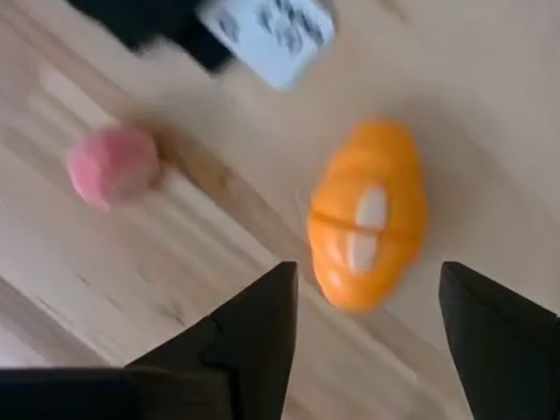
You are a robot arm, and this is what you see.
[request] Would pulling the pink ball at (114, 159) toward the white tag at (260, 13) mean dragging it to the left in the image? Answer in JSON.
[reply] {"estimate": "no"}
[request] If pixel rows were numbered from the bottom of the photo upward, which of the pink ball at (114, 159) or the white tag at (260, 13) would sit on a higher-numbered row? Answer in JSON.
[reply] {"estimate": "the white tag"}
